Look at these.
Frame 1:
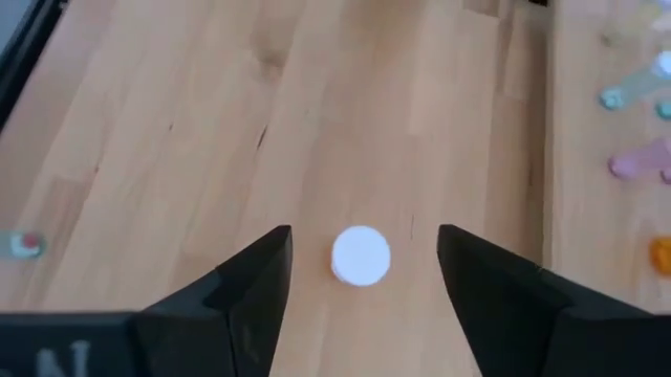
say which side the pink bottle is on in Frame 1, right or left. right
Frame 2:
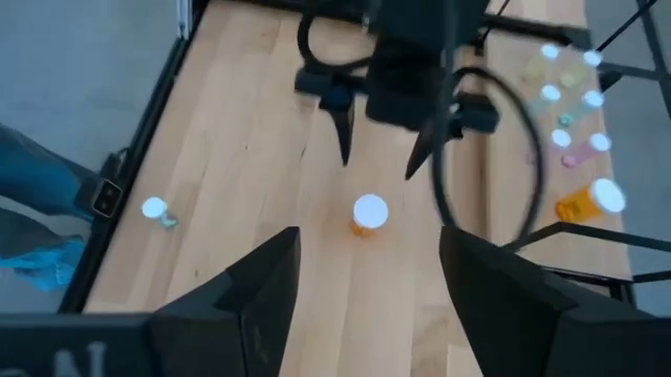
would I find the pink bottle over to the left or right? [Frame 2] right
